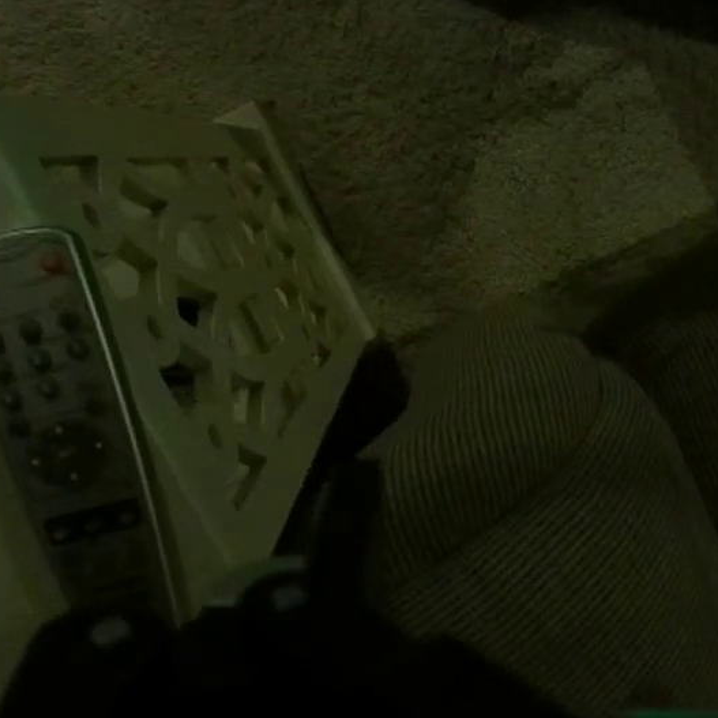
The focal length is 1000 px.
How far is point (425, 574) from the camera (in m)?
0.511
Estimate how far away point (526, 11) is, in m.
1.039
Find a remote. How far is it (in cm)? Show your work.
Pixel: (42, 346)
Edge pixels: (4, 452), (132, 413)
Size in the image = sqrt((132 - 4)^2 + (452 - 413)^2) = 134 px
Actual size ≈ 4.7 cm
Distance from the camera = focal length * actual size / size in the image = 1000 * 4.7 / 134 = 35.1 cm
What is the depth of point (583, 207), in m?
1.076
